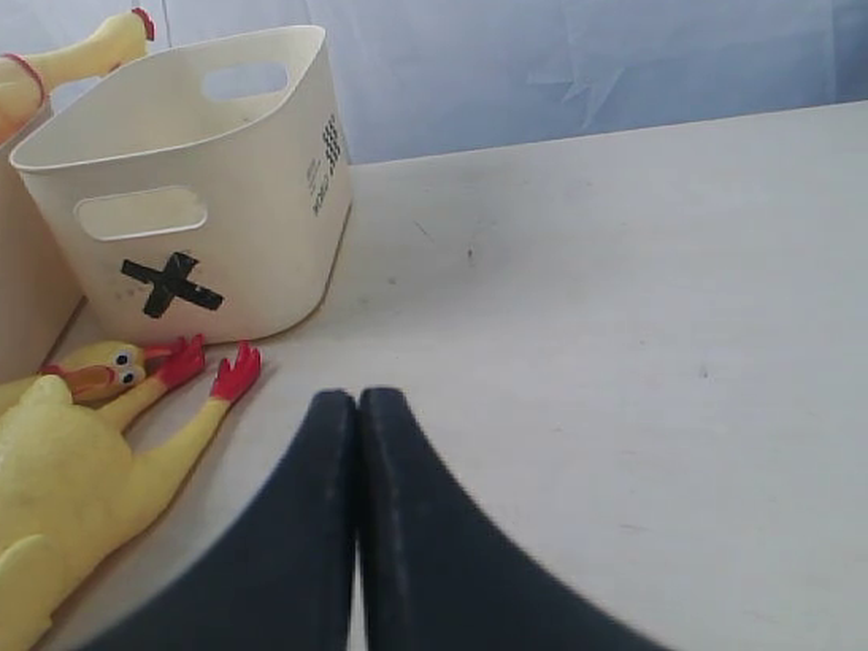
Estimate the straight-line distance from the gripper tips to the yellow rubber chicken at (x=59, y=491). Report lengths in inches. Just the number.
10.4

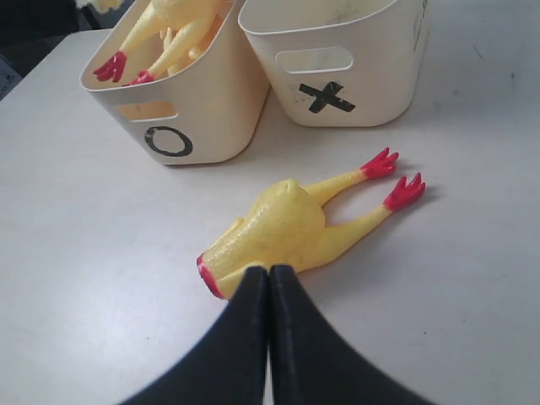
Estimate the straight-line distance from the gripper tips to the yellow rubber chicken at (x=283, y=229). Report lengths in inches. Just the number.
9.7

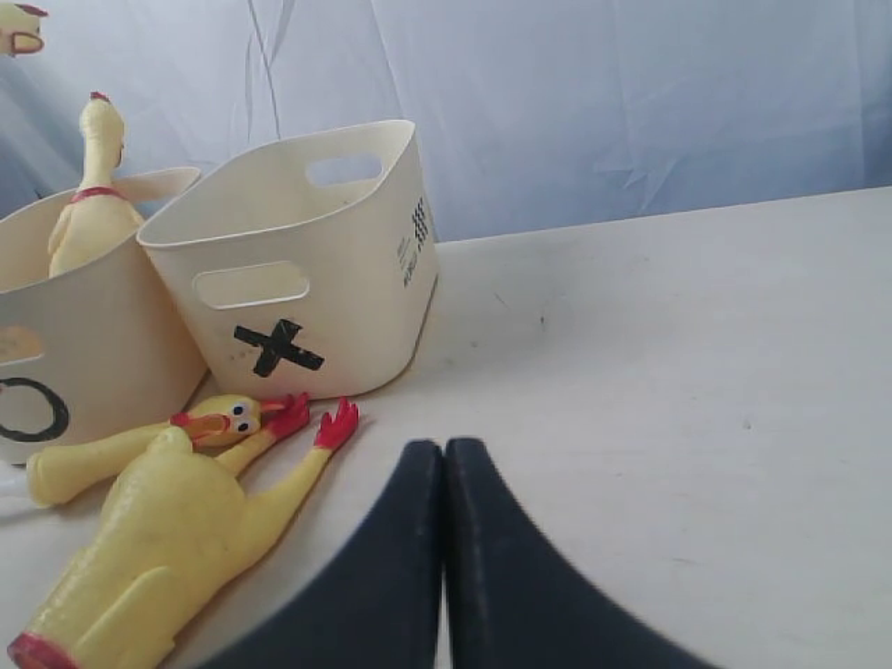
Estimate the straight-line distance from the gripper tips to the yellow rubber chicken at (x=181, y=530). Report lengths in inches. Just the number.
10.4

